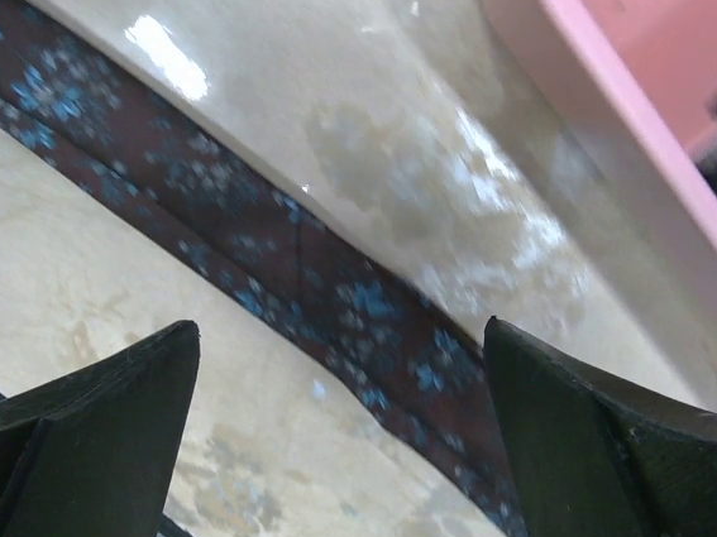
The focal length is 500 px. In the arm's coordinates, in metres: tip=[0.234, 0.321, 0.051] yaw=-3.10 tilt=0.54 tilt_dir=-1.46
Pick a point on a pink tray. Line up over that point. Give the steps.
Pink tray: at (627, 39)
Where the gripper would land: (343, 292)
Error right in the image ≈ 0.086 m
Error up in the image ≈ 0.083 m
Image right, in the arm's axes = (cos(yaw), sin(yaw)) = (cos(-3.10), sin(-3.10)) = (-0.999, -0.042)
Image up, in the arm's axes = (-sin(yaw), cos(yaw)) = (0.042, -0.999)
Move = error right × image right + error up × image up = 0.086 × (-0.999, -0.042) + 0.083 × (0.042, -0.999) = (-0.082, -0.087) m
New position = tip + move = (0.234, 0.321) + (-0.082, -0.087) = (0.152, 0.234) m
Length of the move = √((-0.082)² + (-0.087)²) = 0.120 m
Lined up already (within 0.02 m)? 0.120 ≥ 0.02, so no
